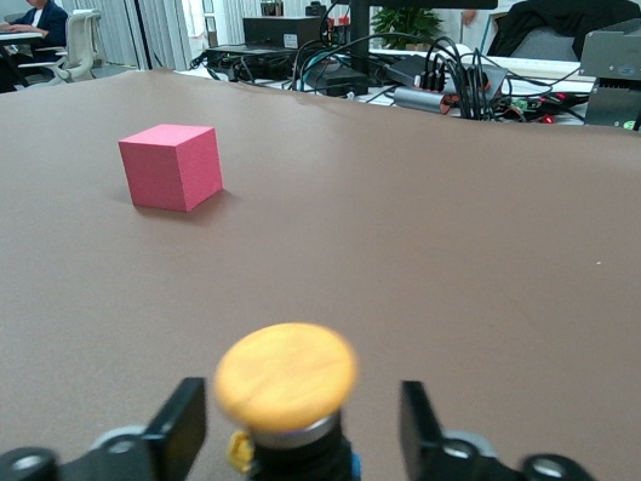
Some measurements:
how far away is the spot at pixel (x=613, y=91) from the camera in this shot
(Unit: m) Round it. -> 0.58 m
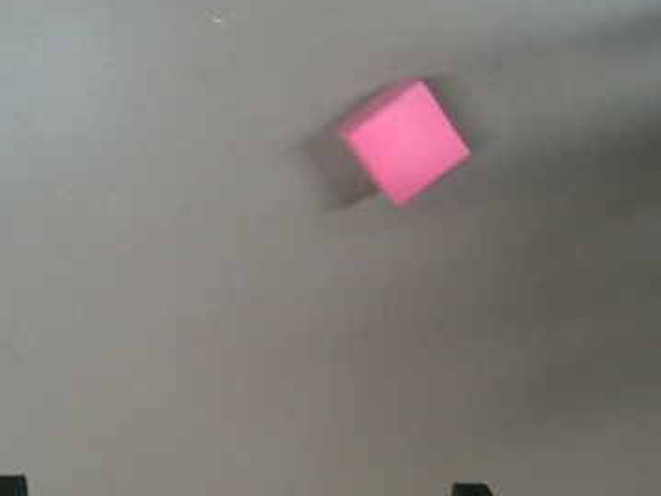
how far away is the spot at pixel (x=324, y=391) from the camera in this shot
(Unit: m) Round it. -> 0.58 m
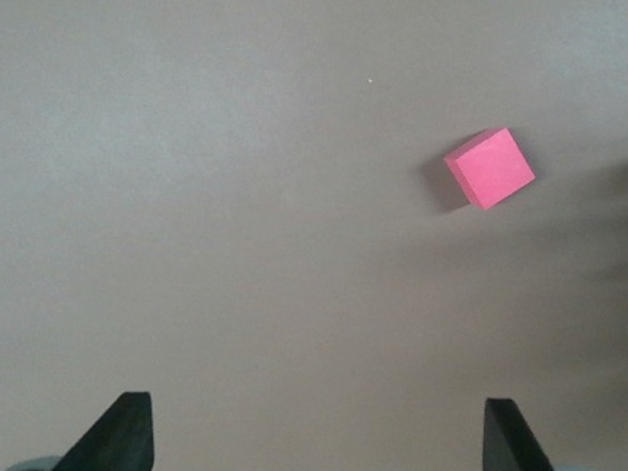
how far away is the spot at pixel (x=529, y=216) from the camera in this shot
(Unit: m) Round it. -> 0.61 m
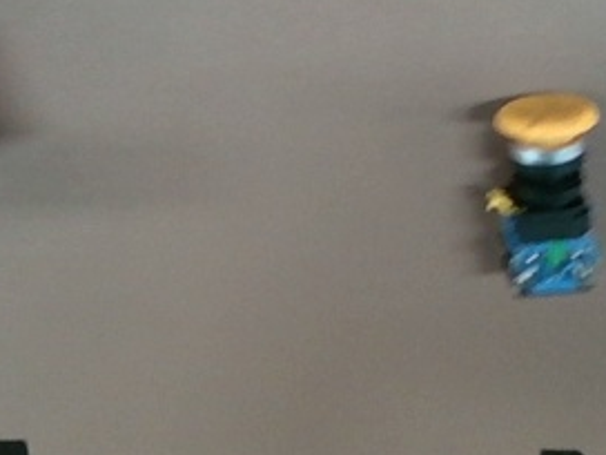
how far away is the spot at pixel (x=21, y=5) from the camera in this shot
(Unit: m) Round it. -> 0.34 m
